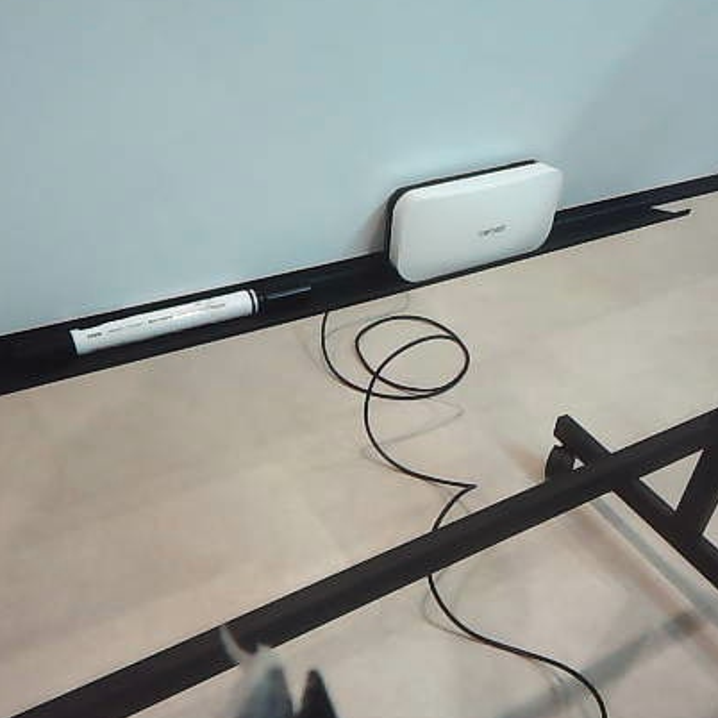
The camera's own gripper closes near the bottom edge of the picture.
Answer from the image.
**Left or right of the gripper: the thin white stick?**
Left

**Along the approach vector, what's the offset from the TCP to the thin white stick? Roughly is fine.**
0.36 m

